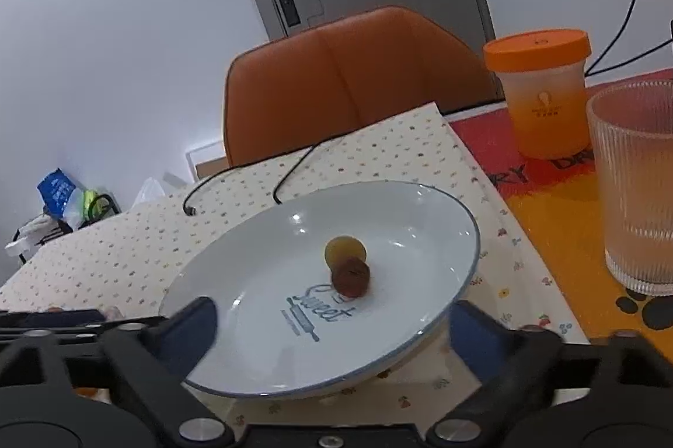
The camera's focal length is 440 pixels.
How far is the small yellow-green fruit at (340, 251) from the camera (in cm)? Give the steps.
Physical size ≈ 2.6 cm
Opposite edges: (324, 257), (363, 245)
Apparent size = sqrt((363 - 324)^2 + (257 - 245)^2) = 41 px
Distance from the camera = focal length * physical size / apparent size = 440 * 2.6 / 41 = 27.9 cm
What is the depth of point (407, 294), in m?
0.256
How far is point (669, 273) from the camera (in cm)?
17.9
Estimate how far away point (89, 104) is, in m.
1.769
